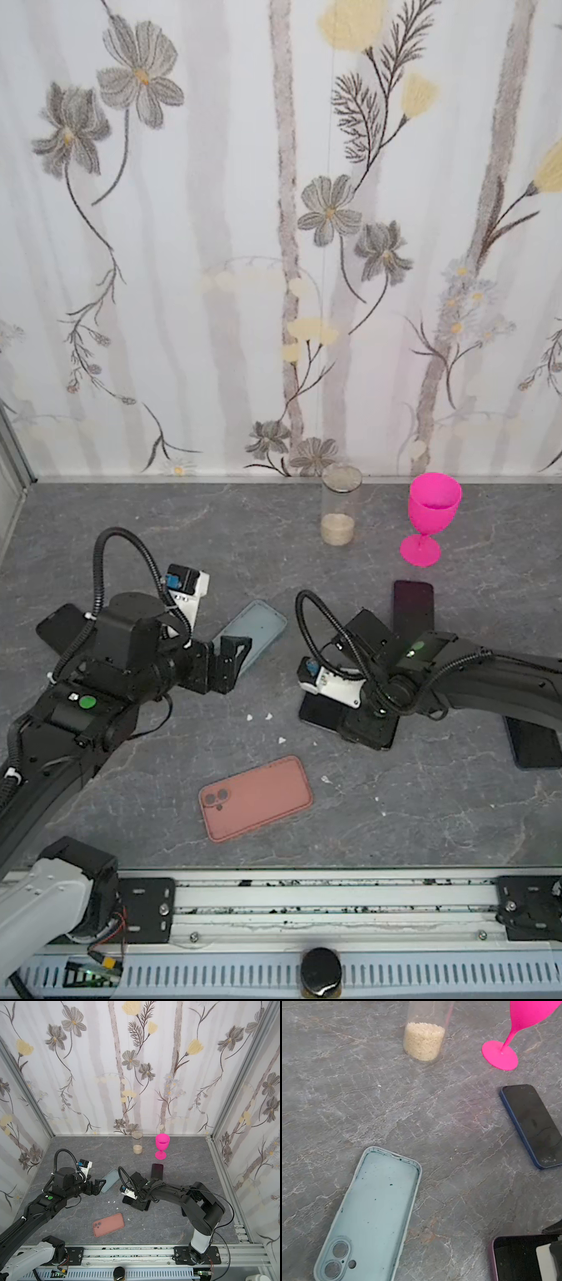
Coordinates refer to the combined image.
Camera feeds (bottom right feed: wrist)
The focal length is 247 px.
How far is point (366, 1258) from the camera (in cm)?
25.2
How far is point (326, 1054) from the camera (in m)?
0.366
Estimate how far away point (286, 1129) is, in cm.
29.5
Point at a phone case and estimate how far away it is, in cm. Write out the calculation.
Location: (373, 1223)
Edges: (336, 1212), (406, 1234)
Size in pixels = √((406 − 336)² + (1234 − 1212)²) = 73 px
Real size ≈ 7.9 cm
Distance from the camera = focal length × real size ÷ size in pixels = 247 × 7.9 ÷ 73 = 26.7 cm
